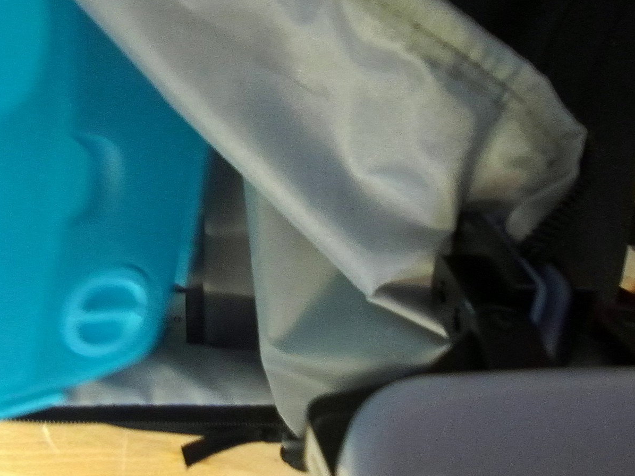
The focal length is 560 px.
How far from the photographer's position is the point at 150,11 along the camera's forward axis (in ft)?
0.45

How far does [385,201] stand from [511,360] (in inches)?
2.38

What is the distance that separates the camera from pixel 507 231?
0.15m

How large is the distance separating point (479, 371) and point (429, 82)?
0.07 meters

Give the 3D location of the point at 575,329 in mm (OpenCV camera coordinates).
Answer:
(55, 20, 123)

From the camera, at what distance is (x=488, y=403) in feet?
0.25

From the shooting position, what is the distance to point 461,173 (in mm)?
147

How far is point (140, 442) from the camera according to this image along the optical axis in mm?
355

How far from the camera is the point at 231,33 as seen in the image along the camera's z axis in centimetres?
14.1

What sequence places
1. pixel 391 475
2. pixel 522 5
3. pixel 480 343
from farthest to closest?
pixel 522 5 → pixel 480 343 → pixel 391 475

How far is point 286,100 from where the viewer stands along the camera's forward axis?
147 mm

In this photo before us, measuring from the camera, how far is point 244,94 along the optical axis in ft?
0.47

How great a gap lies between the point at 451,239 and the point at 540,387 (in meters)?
0.08

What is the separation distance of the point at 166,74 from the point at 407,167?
67mm

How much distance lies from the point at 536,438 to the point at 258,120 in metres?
0.10

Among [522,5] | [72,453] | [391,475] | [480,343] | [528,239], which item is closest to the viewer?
[391,475]

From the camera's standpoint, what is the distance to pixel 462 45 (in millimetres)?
142

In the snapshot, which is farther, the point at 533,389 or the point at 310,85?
the point at 310,85

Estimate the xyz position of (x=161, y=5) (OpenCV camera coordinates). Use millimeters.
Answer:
(-39, -58, 137)

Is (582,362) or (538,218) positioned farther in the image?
(538,218)

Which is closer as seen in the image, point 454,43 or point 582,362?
point 582,362

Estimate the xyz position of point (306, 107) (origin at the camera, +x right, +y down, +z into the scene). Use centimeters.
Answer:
(-0.3, -3.4, 14.7)
